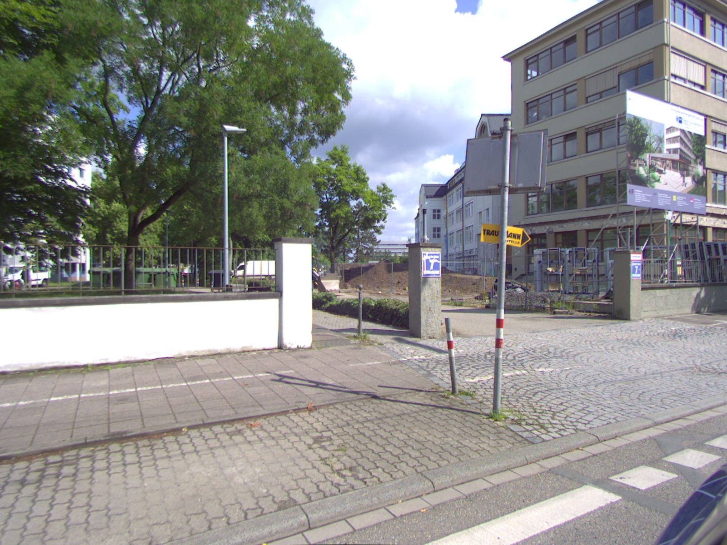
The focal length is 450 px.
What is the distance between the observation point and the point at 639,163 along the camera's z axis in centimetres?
1451

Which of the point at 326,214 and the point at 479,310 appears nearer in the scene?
the point at 479,310

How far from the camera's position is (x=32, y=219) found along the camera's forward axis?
39.7 feet

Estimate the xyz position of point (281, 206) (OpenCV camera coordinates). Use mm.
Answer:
(-2554, -1965, 13892)

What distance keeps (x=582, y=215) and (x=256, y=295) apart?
35170 millimetres

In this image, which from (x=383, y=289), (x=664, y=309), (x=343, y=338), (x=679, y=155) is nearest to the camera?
(x=343, y=338)

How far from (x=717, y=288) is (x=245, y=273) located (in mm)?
16284

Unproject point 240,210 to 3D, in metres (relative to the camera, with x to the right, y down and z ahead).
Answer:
(-5.53, -2.68, 20.02)

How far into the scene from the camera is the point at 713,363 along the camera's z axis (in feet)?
26.0

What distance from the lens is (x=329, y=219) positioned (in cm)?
3779

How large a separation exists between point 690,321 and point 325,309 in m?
10.5

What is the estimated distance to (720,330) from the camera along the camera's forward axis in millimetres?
11314

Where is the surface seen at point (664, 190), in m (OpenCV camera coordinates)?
(9.92, -2.62, 15.21)

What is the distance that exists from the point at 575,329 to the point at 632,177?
248 inches

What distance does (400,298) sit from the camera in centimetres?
1221

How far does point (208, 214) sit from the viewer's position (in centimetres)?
2170

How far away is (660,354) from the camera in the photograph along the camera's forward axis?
8.64m

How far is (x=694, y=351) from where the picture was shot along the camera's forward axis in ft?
28.9

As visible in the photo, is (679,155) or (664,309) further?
(679,155)

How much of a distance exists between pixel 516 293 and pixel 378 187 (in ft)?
67.2

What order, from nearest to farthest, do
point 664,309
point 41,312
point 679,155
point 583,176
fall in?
point 41,312, point 664,309, point 679,155, point 583,176

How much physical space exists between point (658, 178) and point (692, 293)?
377 centimetres
